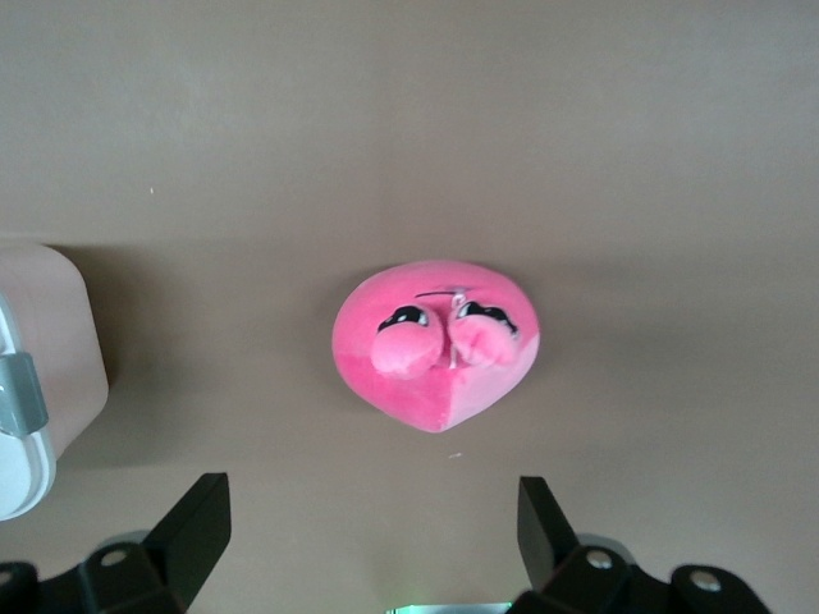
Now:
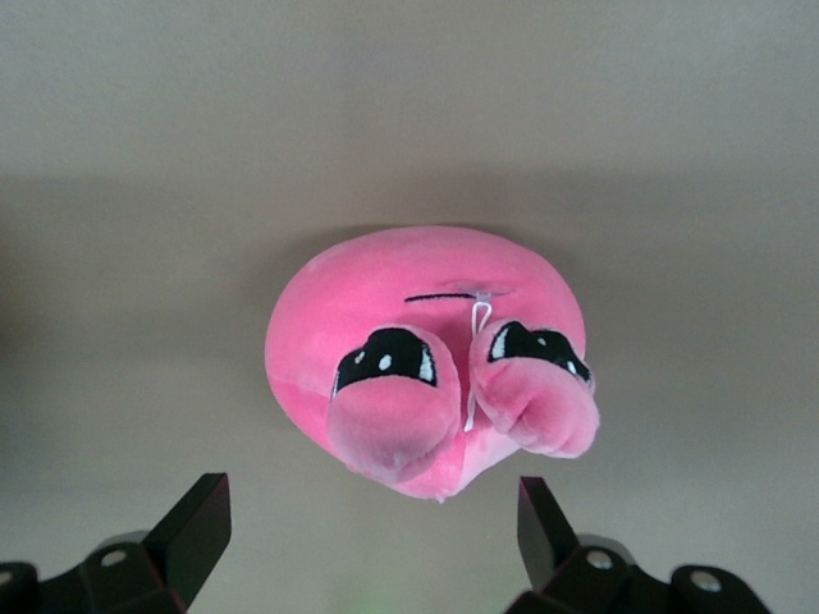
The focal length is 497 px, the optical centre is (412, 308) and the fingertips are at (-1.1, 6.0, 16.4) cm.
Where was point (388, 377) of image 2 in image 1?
[402, 323]
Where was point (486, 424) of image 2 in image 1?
[463, 363]
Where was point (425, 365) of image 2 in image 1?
[422, 318]
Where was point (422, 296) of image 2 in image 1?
[425, 293]
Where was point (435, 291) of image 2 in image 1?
[433, 290]
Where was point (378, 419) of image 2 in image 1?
[396, 340]
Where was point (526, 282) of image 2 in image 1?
[489, 287]
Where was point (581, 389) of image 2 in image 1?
[509, 332]
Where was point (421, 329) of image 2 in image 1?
[422, 306]
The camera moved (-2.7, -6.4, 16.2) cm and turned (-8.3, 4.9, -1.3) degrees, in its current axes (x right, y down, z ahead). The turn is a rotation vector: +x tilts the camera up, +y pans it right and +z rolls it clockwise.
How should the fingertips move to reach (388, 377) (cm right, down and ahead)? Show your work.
In image 1: (402, 323)
Lens distortion: small
With the camera's turn undone = (402, 323) rotated by (8.3, -4.9, 1.3) degrees = (360, 250)
Disparity in y = 250 - 377 = -127 px
Pixels from centre = 250 - 308 = -58 px
Depth = (focal length * move down - pixels from centre * move ahead) / disparity = (497 * (-6.4) - (-58) * 16.2) / (-127) = (-3180.8 - (-939.6)) / (-127) = -2241.2 / (-127) = 17.6 cm
Right of the camera = (x - centre x) * depth / focal length = (388 - 412) * 17.6 / 497 = -0.8 cm
Down from the camera = (y - centre y) * depth / focal length = (377 - 308) * 17.6 / 497 = 2.4 cm
From the fingertips = (right, down, depth) - fingertips = (-0.8, 2.4, 17.6) - (-1.1, 6.0, 16.4) = (0.3, -3.6, 1.2) cm
Would closing now pinch that exact spot? no
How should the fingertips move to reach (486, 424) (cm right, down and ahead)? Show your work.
In image 1: (463, 363)
Lens distortion: small
With the camera's turn undone = (463, 363) rotated by (8.3, -4.9, 1.3) degrees = (420, 291)
Disparity in y = 291 - 424 = -133 px
Pixels from centre = 291 - 308 = -17 px
Depth = (focal length * move down - pixels from centre * move ahead) / disparity = (497 * (-6.4) - (-17) * 16.2) / (-133) = (-3180.8 - (-275.4)) / (-133) = -2905.4 / (-133) = 21.8 cm
Right of the camera = (x - centre x) * depth / focal length = (486 - 412) * 21.8 / 497 = 3.2 cm
Down from the camera = (y - centre y) * depth / focal length = (424 - 308) * 21.8 / 497 = 5.1 cm
From the fingertips = (right, down, depth) - fingertips = (3.2, 5.1, 21.8) - (-1.1, 6.0, 16.4) = (4.3, -0.9, 5.4) cm
Would closing now pinch that exact spot? no
